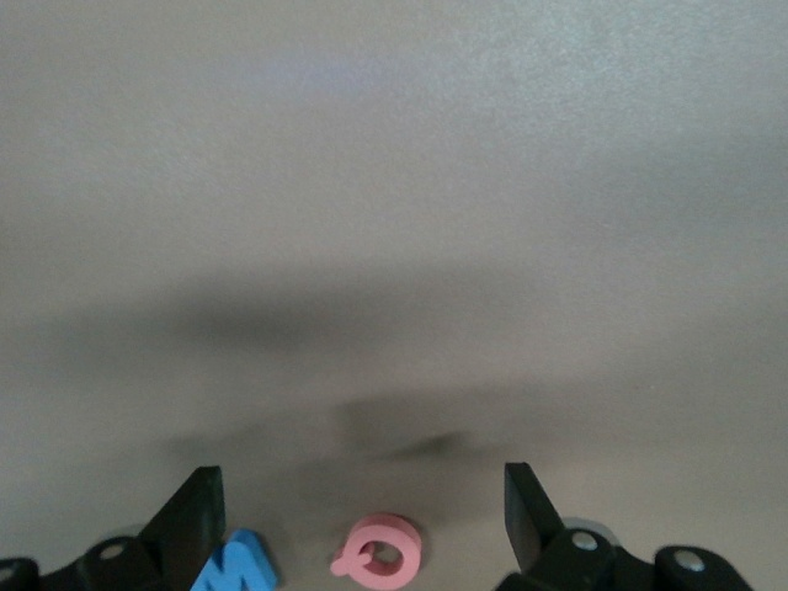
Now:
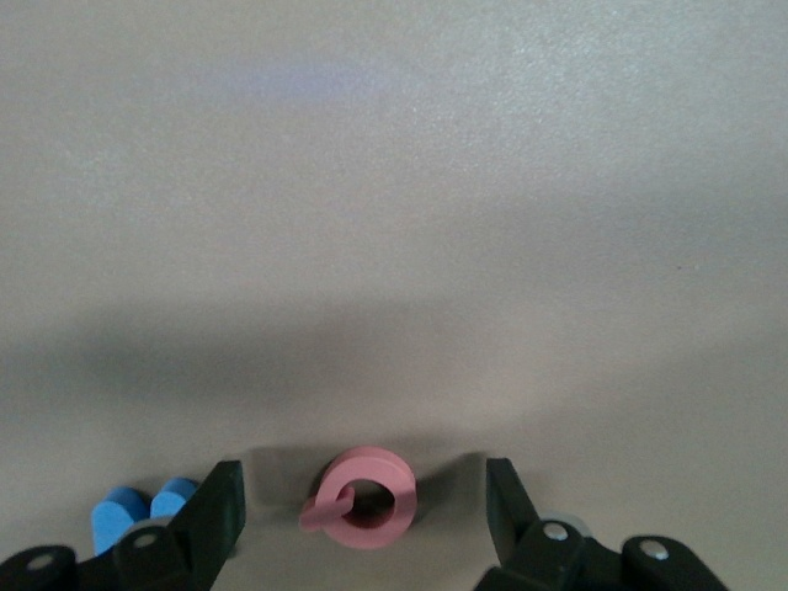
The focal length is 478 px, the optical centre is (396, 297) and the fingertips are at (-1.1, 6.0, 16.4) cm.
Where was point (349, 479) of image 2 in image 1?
[368, 540]
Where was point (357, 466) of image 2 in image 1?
[375, 530]
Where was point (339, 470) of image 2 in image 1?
[360, 534]
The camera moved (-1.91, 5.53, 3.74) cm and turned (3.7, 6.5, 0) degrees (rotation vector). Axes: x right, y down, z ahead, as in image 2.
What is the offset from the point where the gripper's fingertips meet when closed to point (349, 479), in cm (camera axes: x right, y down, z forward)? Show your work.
Match in image 1: (368, 540)
Lens distortion: small
Corrected for the turn = (368, 540) rotated by (-3.7, -6.5, 0) degrees = (311, 584)
Parallax in y = 584 - 479 = 105 px
Pixels from centre = 584 - 297 = 287 px
Depth = (focal length × move down - pixels from centre × move ahead) / parallax = (478 × 5.53 - 287 × 3.74) / 105 = (2643.34 - 1073.38) / 105 = 1569.96 / 105 = 15.0 cm
Right of the camera = (x - centre x) × depth / focal length = (349 - 396) × 15.0 / 478 = -1.5 cm
Down from the camera = (y - centre y) × depth / focal length = (479 - 297) × 15.0 / 478 = 5.7 cm
From the fingertips = (right, down, depth) - fingertips = (-1.5, 5.7, 15.0) - (-1.1, 6.0, 16.4) = (-0.4, -0.3, -1.4) cm
Between the fingers? yes
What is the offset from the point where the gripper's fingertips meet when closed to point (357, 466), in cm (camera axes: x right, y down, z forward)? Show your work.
Match in image 1: (375, 530)
Lens distortion: small
Corrected for the turn = (375, 530) rotated by (-3.7, -6.5, 0) degrees = (318, 573)
Parallax in y = 573 - 466 = 107 px
Pixels from centre = 573 - 297 = 276 px
Depth = (focal length × move down - pixels from centre × move ahead) / parallax = (478 × 5.53 - 276 × 3.74) / 107 = (2643.34 - 1032.24) / 107 = 1611.1 / 107 = 15.1 cm
Right of the camera = (x - centre x) × depth / focal length = (357 - 396) × 15.1 / 478 = -1.2 cm
Down from the camera = (y - centre y) × depth / focal length = (466 - 297) × 15.1 / 478 = 5.3 cm
From the fingertips = (right, down, depth) - fingertips = (-1.2, 5.3, 15.1) - (-1.1, 6.0, 16.4) = (-0.1, -0.7, -1.3) cm
Between the fingers? yes
